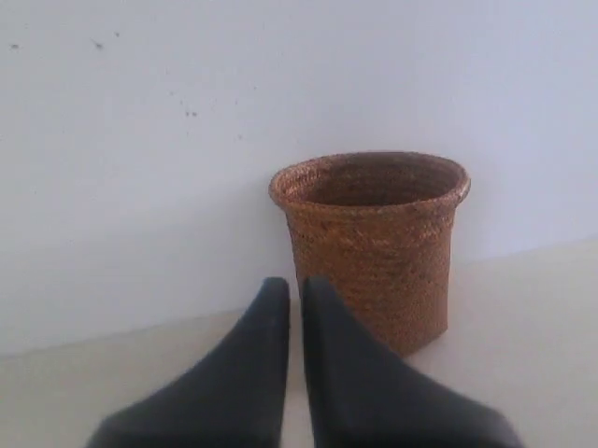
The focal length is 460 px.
Operator: Can you see whether the point at 324,242 or the point at 231,301 is farther from the camera?
Robot: point at 231,301
Operator: What is the depth value of the wicker basket @ 374,247, in centimeters? Roughly is fine. Leave out the unit.
Robot: 52
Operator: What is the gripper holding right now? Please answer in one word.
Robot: Nothing
Operator: Which object has the greater depth, the point at 206,284 or the point at 326,265?
Robot: point at 206,284
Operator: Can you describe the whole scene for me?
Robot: A reddish-brown, basket-like container with a thick rim stands on a pale surface in front of a plain, light-coloured wall that has a few small dark marks. The dark, blurry fingers of a gripper reach up from the bottom of the view. The area is otherwise bare.
